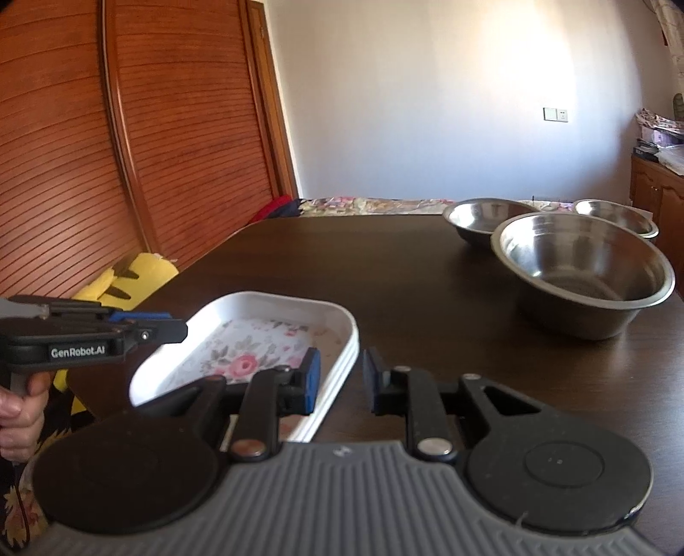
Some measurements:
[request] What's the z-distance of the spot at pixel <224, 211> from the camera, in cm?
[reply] Roughly 114.7cm.
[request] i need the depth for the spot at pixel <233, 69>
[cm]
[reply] Roughly 104.5cm.
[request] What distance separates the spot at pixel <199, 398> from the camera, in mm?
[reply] Roughly 73mm.
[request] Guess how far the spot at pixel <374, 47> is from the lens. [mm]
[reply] Roughly 1702mm.
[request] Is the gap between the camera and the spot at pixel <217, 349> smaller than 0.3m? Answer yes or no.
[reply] Yes.
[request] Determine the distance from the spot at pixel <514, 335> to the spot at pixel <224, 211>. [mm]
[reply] Roughly 1143mm.
